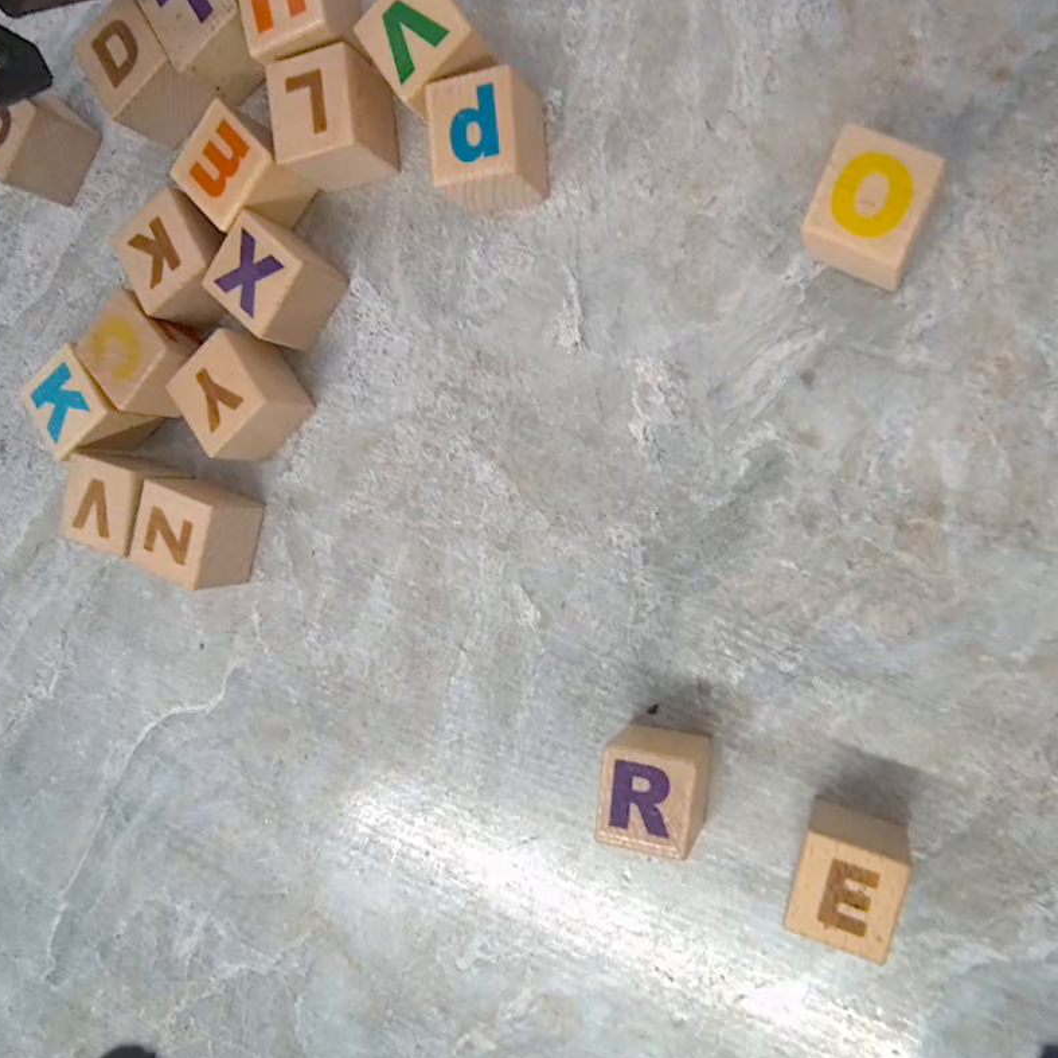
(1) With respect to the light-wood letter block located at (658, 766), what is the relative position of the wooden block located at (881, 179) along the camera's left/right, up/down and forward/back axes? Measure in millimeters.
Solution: Right by 59 millimeters, then up by 153 millimeters, then back by 29 millimeters.
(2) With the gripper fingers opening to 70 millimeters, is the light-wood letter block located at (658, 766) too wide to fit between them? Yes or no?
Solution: No.
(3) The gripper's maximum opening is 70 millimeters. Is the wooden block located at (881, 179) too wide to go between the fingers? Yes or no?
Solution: No.
